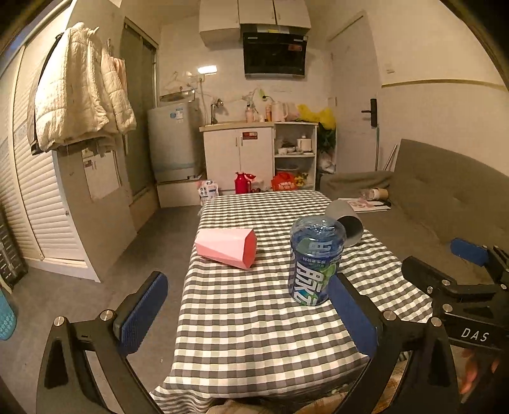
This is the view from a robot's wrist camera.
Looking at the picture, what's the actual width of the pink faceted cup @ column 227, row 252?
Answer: Around 2.4 in.
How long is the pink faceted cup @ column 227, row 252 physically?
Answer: Around 4.3 in.
